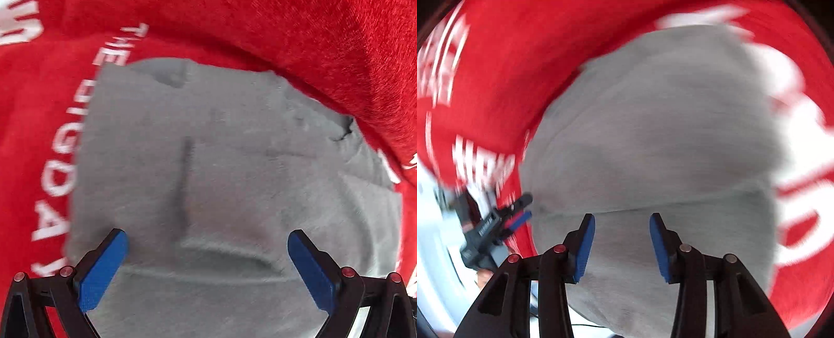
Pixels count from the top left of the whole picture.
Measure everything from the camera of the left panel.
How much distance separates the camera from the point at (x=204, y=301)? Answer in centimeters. It's 12.0 cm away.
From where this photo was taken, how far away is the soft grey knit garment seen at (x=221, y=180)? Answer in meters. Roughly 0.143 m from the viewpoint.
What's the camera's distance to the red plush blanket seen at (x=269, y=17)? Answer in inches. Somewhere near 5.0 in.
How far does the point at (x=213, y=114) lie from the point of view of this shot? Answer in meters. Roughly 0.155 m.
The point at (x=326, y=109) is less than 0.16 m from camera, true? No
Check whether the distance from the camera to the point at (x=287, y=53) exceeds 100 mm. Yes
